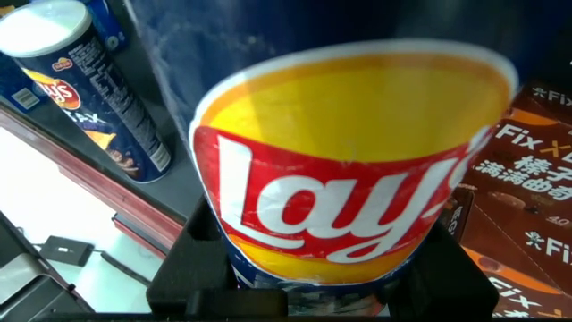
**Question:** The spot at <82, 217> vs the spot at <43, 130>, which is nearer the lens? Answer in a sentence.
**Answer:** The nearer to the camera, of the spot at <82, 217> and the spot at <43, 130>, is the spot at <43, 130>.

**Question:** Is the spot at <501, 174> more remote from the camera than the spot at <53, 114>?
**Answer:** no

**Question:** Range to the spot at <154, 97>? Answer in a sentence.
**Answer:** Relative to the camera, the spot at <154, 97> sits at a depth of 18.1in.

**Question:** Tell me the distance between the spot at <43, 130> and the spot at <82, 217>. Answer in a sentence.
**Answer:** The Euclidean distance from the spot at <43, 130> to the spot at <82, 217> measures 41.3in.

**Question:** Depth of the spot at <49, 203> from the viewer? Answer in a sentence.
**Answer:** The depth of the spot at <49, 203> is 52.1in.

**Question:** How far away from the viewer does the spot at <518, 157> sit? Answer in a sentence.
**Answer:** From the lens, the spot at <518, 157> is about 8.6in away.

